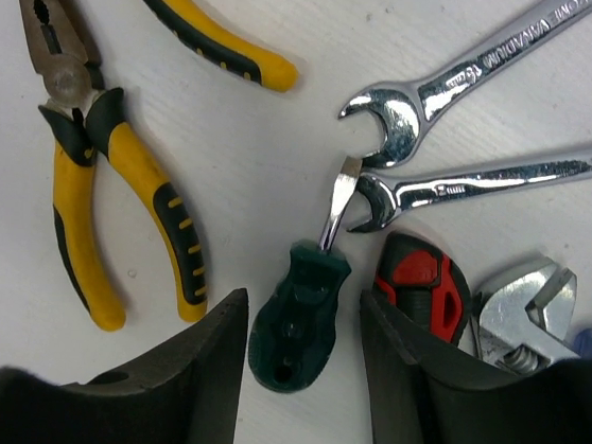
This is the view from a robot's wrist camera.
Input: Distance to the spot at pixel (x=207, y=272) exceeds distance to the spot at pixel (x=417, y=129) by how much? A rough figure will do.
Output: 3 centimetres
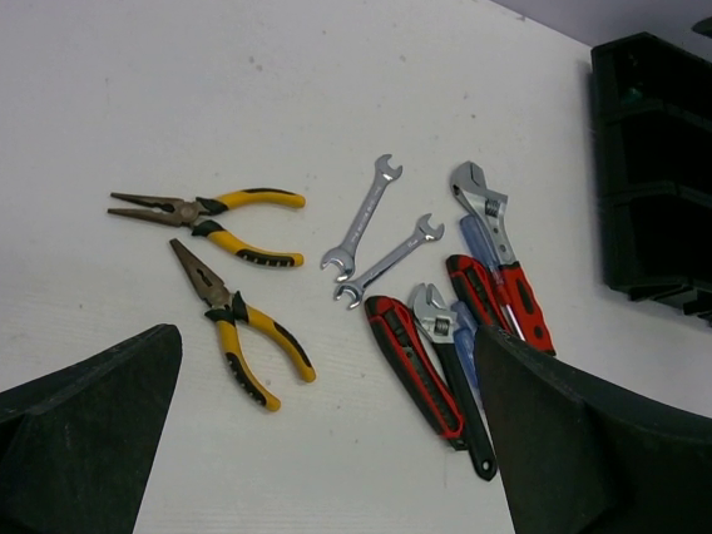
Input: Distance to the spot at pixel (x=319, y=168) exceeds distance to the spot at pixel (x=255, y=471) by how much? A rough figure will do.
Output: 11 centimetres
